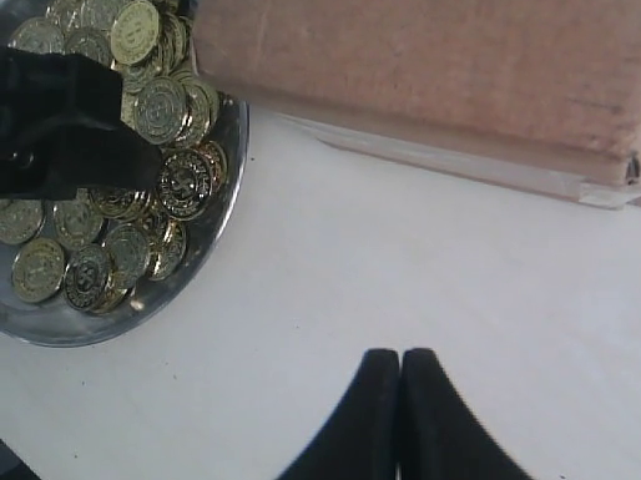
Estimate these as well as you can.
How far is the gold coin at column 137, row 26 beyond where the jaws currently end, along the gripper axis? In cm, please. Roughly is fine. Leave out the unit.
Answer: 23
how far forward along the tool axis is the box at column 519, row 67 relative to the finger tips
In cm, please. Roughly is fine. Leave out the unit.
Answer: 5
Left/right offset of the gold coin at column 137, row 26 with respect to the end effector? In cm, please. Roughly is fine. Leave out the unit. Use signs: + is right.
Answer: -13
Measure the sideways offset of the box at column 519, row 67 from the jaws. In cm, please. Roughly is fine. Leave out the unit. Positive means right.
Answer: 3
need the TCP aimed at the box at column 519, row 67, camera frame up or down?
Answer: up
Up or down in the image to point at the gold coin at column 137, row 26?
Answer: up
